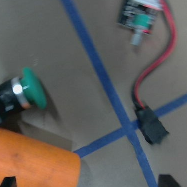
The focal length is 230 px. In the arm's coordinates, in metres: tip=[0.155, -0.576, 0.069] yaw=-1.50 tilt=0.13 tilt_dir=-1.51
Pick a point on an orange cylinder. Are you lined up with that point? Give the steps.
Orange cylinder: pixel (29, 165)
Where the gripper would land: (75, 156)
Error right in the image ≈ -0.040 m
Error up in the image ≈ -0.001 m
Image right, in the arm's axes = (cos(yaw), sin(yaw)) = (cos(-1.50), sin(-1.50)) = (0.071, -0.997)
Image up, in the arm's axes = (-sin(yaw), cos(yaw)) = (0.997, 0.071)
Move = error right × image right + error up × image up = -0.040 × (0.071, -0.997) + (-0.001) × (0.997, 0.071) = (-0.004, 0.040) m
Target = tip + move = (0.155, -0.576) + (-0.004, 0.040) = (0.151, -0.536) m
Distance to move = √((-0.004)² + 0.040²) = 0.040 m
Lined up (within 0.02 m)? 0.040 ≥ 0.02, so no
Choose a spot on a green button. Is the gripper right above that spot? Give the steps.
Green button: pixel (29, 89)
Where the gripper would land: (75, 156)
Error right in the image ≈ -0.038 m
Error up in the image ≈ 0.062 m
Image right, in the arm's axes = (cos(yaw), sin(yaw)) = (cos(-1.50), sin(-1.50)) = (0.071, -0.997)
Image up, in the arm's axes = (-sin(yaw), cos(yaw)) = (0.997, 0.071)
Move = error right × image right + error up × image up = -0.038 × (0.071, -0.997) + 0.062 × (0.997, 0.071) = (0.059, 0.042) m
Target = tip + move = (0.155, -0.576) + (0.059, 0.042) = (0.214, -0.534) m
Distance to move = √(0.059² + 0.042²) = 0.072 m
Lined up (within 0.02 m)? 0.072 ≥ 0.02, so no
